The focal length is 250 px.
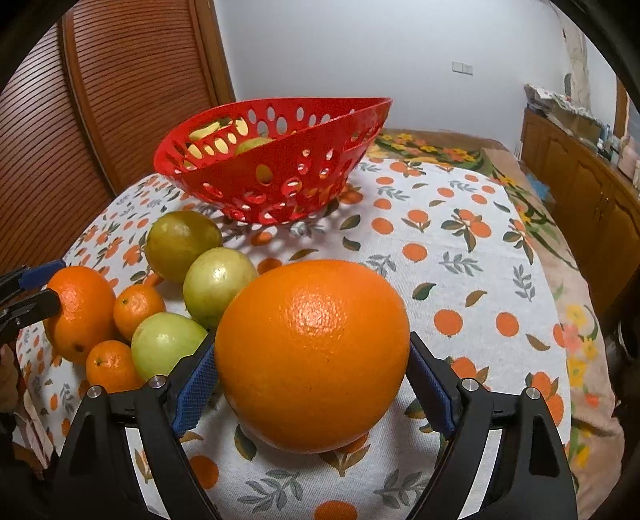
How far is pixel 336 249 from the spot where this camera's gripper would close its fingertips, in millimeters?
88

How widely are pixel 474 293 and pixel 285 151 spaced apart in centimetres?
16.3

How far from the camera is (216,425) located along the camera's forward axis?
4.50 inches

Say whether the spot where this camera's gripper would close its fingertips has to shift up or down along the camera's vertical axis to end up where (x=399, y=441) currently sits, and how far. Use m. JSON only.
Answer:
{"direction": "down", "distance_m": 0.056}

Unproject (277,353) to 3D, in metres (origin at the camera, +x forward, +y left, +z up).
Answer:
(0.073, 0.012, -0.028)

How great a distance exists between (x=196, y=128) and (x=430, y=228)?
0.300 m

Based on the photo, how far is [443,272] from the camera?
0.171 meters

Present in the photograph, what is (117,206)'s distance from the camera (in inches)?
14.28

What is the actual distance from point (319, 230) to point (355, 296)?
14.4cm

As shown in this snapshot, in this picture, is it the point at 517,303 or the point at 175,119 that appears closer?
the point at 517,303

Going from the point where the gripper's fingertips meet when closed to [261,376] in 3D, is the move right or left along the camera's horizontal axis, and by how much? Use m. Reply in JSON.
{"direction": "left", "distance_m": 0.018}

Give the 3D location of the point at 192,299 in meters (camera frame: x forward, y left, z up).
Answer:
(0.136, 0.074, -0.021)

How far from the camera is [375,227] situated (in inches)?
8.49

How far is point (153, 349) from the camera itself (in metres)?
0.098

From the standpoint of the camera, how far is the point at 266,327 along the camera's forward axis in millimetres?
78

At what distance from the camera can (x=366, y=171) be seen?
0.949 feet

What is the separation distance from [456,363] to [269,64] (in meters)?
2.329

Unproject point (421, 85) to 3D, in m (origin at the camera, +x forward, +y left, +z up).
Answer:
(1.391, -0.827, 1.392)

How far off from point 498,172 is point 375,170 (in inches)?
36.32

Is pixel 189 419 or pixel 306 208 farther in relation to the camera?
pixel 306 208

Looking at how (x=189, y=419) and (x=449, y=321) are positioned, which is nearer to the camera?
(x=189, y=419)

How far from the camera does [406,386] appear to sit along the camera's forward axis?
0.120 m

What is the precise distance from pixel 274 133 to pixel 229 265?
245mm

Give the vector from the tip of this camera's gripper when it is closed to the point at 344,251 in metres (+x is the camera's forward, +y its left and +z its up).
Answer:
(0.069, -0.023, 0.047)

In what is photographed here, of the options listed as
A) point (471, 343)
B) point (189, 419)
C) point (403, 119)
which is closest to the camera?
point (189, 419)

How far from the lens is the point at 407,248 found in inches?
7.60

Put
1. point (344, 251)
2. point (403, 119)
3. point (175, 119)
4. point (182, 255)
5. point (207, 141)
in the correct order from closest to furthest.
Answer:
1. point (182, 255)
2. point (344, 251)
3. point (207, 141)
4. point (175, 119)
5. point (403, 119)
